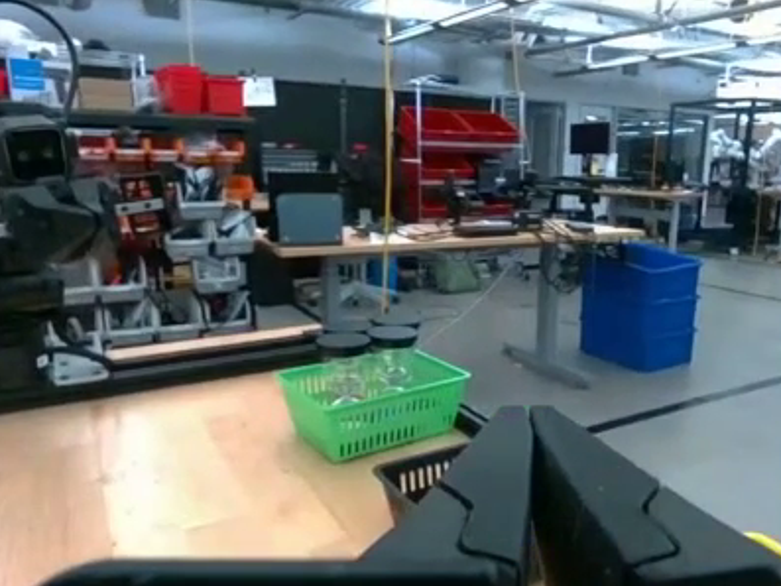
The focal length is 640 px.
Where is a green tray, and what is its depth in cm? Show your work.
Pixel: (384, 423)
Edge pixels: (292, 417), (460, 397)
Apparent size = sqrt((460 - 292)^2 + (417 - 397)^2) = 169 px
True size ≈ 15.5 cm
Distance = focal length * true size / apparent size = 640 * 15.5 / 169 = 58.7 cm
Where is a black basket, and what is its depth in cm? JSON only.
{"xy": [410, 474], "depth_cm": 44.0}
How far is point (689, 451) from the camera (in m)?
2.457
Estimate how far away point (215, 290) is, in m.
2.261
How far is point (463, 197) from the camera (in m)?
3.157
